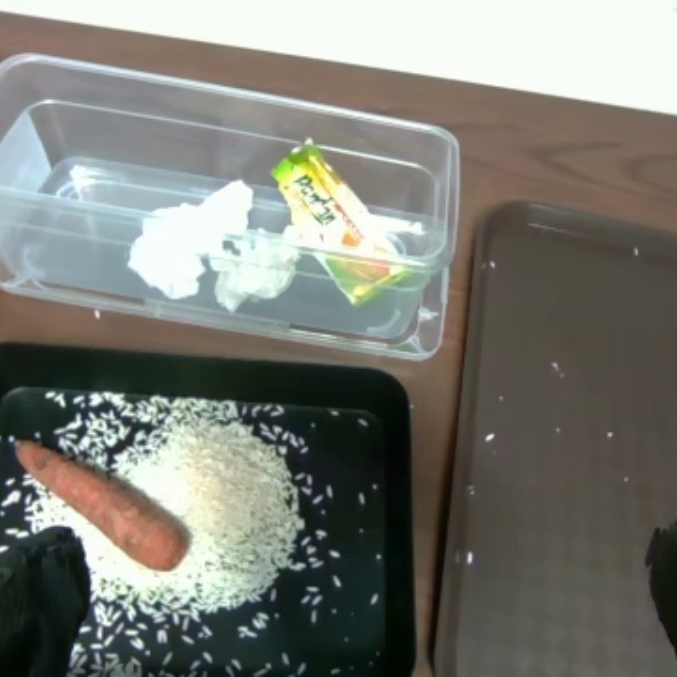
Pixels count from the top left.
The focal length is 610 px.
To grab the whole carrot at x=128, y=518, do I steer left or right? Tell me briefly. For the whole carrot at x=128, y=518, it's left.
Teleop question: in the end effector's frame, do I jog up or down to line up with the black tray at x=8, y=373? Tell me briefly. It's down in the gripper's frame.
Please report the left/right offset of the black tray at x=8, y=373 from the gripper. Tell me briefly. From here, 224 mm to the left.
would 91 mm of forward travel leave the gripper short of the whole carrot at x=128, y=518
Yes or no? yes
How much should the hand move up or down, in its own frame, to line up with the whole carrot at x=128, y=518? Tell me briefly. You'd move 164 mm down.
